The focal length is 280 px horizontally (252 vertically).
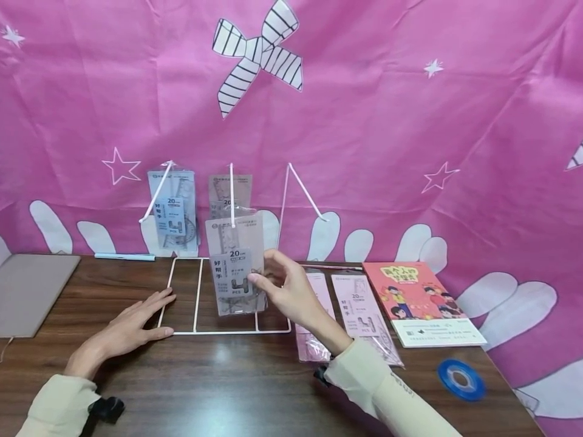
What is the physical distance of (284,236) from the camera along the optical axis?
0.666 meters

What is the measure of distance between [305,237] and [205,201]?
26.2 cm

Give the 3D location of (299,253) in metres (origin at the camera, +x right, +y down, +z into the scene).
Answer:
(0.020, 0.097, 0.708)

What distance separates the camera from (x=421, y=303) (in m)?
0.660

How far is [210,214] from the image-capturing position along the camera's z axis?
0.560 m

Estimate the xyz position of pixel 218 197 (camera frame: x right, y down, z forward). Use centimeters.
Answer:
(-14.2, -4.6, 53.4)

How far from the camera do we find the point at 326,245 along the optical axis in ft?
2.319

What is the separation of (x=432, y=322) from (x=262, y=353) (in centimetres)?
36.1

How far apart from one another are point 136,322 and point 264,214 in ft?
1.101

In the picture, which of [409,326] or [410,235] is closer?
[409,326]

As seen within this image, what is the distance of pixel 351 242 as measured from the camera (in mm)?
709

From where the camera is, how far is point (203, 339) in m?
0.500

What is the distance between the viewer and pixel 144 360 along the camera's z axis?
17.68 inches

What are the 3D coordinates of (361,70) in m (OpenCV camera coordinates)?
(0.109, -0.261, 0.465)

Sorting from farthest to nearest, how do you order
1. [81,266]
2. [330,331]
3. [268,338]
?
1. [81,266]
2. [268,338]
3. [330,331]

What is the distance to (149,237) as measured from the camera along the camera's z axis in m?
0.588

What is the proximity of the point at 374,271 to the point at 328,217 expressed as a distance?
204mm

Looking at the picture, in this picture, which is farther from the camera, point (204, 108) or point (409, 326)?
point (409, 326)

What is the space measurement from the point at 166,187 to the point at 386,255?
57.2 cm

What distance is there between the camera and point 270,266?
0.470m

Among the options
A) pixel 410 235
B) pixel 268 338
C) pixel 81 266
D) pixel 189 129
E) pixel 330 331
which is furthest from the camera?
pixel 410 235

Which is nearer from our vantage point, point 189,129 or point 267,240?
point 189,129

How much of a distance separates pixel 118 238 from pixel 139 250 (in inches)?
2.25
